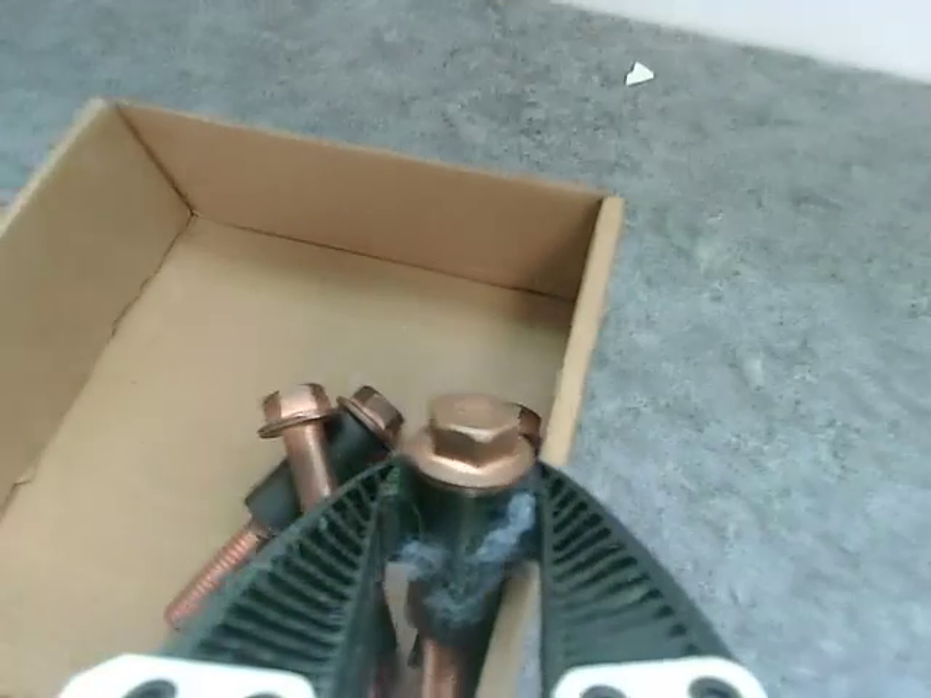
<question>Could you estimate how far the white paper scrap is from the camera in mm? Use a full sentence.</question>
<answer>The z-distance from the camera to the white paper scrap is 248 mm.</answer>
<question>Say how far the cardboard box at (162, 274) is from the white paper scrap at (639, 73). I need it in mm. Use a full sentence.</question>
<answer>The distance from the cardboard box at (162, 274) to the white paper scrap at (639, 73) is 185 mm.</answer>
